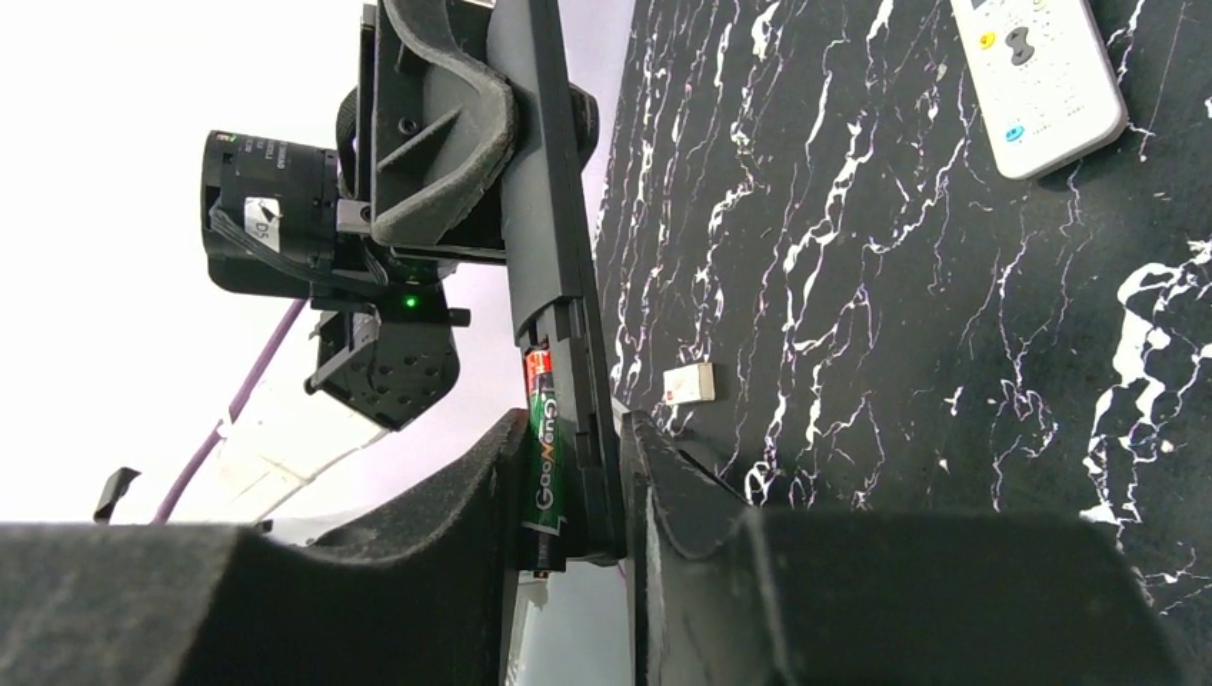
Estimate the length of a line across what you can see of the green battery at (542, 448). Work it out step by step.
True span ~ 4.9 cm
Opposite edges: (542, 349), (542, 572)
Apparent span = 572 - 349 = 223 px
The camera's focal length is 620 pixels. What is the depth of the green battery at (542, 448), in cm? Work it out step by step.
Depth = focal length * true span / apparent span = 620 * 4.9 / 223 = 13.6 cm
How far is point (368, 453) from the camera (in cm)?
74.6
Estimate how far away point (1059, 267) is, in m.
0.28
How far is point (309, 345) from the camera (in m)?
0.35
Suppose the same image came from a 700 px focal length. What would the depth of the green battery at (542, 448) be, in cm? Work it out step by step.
Depth = focal length * true span / apparent span = 700 * 4.9 / 223 = 15.4 cm
